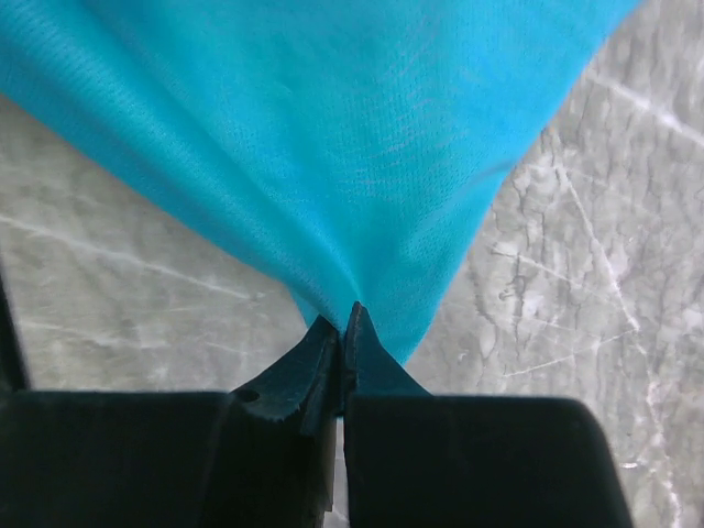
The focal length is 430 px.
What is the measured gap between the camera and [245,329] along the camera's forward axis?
17.5 centimetres

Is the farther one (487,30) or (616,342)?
(616,342)

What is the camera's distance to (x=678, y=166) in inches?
7.09

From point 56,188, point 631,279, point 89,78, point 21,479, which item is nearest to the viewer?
point 21,479

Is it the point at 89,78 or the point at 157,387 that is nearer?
the point at 89,78

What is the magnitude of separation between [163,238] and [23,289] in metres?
0.055

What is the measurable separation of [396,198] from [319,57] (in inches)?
2.12

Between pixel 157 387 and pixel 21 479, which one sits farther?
pixel 157 387

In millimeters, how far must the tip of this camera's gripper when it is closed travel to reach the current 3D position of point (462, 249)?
56

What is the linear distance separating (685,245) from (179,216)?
215mm

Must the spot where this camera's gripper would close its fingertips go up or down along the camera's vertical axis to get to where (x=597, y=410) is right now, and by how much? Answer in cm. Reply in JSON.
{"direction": "down", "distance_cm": 5.7}

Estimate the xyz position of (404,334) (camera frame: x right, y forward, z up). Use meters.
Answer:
(0.018, 0.175, -0.030)

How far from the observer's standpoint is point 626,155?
17.5cm

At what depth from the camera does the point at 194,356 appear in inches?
6.91

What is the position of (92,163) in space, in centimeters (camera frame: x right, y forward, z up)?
(-9.3, 14.8, 3.4)

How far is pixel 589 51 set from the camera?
0.520 ft

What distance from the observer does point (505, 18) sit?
146 mm

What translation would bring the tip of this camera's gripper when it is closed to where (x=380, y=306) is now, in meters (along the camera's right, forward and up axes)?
(0.013, 0.016, 0.001)

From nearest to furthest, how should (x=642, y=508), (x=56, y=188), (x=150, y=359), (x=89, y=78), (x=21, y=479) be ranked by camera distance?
1. (x=21, y=479)
2. (x=89, y=78)
3. (x=56, y=188)
4. (x=150, y=359)
5. (x=642, y=508)

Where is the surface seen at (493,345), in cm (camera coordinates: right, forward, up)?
(6.0, 19.4, -3.8)

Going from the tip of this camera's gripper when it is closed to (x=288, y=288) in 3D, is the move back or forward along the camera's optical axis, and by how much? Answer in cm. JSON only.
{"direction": "forward", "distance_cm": 2.3}

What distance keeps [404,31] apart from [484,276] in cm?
10.0

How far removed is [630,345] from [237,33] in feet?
0.705

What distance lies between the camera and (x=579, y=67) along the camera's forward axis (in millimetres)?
160

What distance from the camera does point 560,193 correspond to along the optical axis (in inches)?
6.94

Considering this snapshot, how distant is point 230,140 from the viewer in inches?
5.73

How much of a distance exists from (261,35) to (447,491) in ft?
0.474
